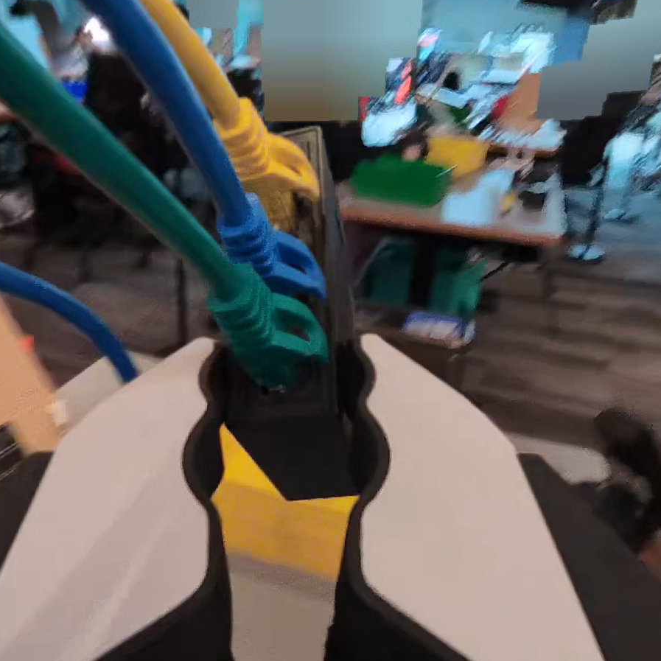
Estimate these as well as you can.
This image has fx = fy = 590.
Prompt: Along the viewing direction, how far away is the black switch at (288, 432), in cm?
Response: 12.4 centimetres

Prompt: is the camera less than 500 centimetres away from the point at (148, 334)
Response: yes

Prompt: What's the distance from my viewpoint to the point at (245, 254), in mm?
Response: 101 millimetres

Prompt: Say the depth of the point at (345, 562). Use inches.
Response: 2.9 inches

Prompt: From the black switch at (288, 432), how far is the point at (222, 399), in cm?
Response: 1.6 centimetres

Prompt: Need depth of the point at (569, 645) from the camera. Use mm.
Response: 64 millimetres

